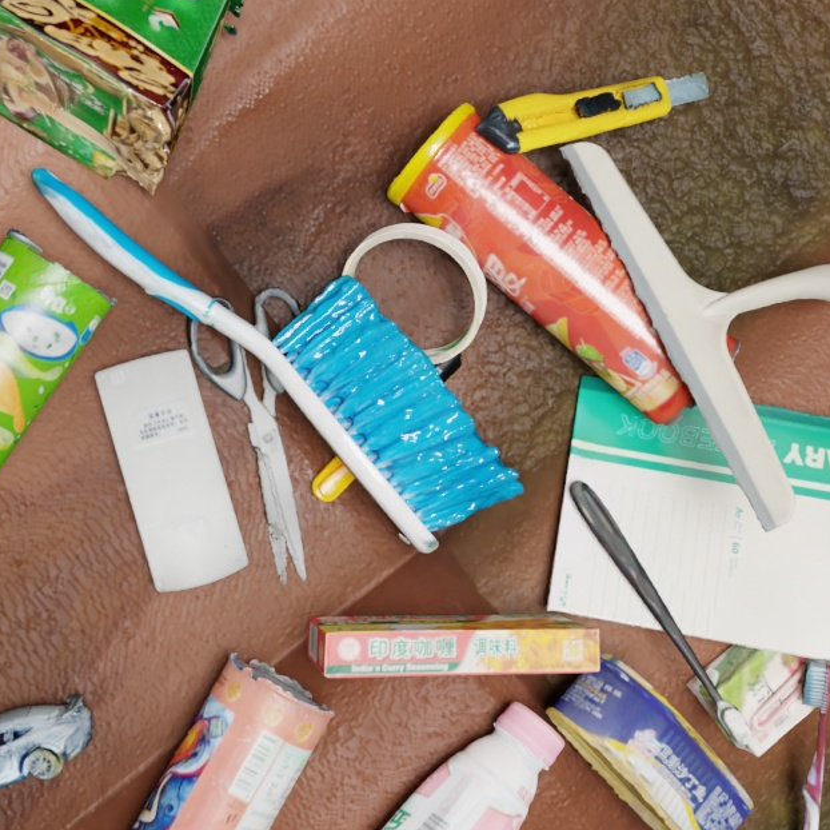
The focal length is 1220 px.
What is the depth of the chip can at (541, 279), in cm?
71.7
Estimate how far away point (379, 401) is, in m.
0.660
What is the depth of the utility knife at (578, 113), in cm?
72.8
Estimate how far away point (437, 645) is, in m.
0.691
